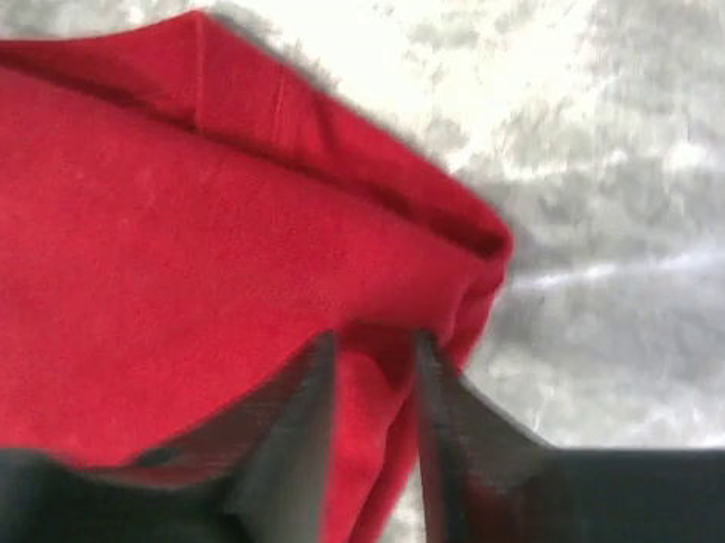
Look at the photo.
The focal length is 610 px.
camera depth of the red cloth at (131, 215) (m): 0.16
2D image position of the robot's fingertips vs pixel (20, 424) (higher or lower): higher
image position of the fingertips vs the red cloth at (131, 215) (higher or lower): lower
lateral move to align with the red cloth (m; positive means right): -0.06
